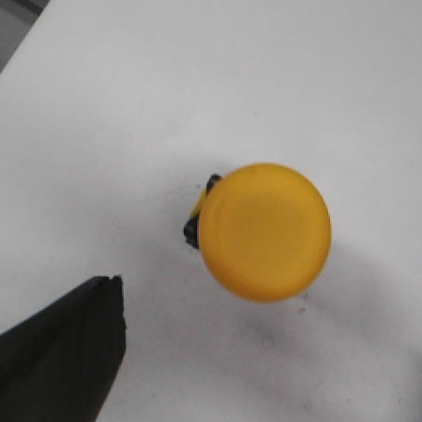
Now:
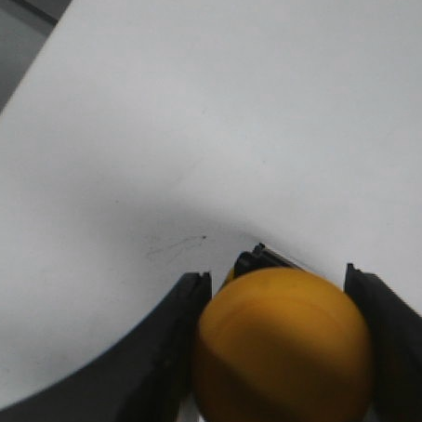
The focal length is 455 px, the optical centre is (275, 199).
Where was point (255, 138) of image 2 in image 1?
[247, 93]
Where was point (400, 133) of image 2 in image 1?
[388, 92]
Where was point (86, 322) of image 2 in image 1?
[84, 263]
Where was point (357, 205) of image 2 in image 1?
[346, 160]
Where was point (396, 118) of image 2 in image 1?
[384, 77]
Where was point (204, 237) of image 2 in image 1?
[198, 186]
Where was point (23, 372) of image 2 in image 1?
[22, 310]
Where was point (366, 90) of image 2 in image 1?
[355, 50]
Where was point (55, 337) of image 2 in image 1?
[54, 277]
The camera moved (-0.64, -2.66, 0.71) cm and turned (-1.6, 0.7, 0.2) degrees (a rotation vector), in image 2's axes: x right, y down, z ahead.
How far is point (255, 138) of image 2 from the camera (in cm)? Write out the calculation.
In image 1: (247, 93)
Lens distortion: small
Corrected for the turn = (247, 93) rotated by (1.6, -0.7, -0.2) degrees = (241, 80)
Parallax in y = 80 - 138 = -58 px
Pixels from centre = 80 - 199 = -119 px
Depth = (focal length × move down - pixels from centre × move ahead) / parallax = (455 × (-2.66) - (-119) × 0.71) / (-58) = (-1210.3 - (-84.49)) / (-58) = -1125.81 / (-58) = 19.4 cm
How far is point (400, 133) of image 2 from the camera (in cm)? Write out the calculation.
In image 1: (388, 92)
Lens distortion: small
Corrected for the turn = (388, 92) rotated by (1.6, -0.7, -0.2) degrees = (382, 78)
Parallax in y = 78 - 133 = -55 px
Pixels from centre = 78 - 199 = -121 px
Depth = (focal length × move down - pixels from centre × move ahead) / parallax = (455 × (-2.66) - (-121) × 0.71) / (-55) = (-1210.3 - (-85.91)) / (-55) = -1124.39 / (-55) = 20.4 cm
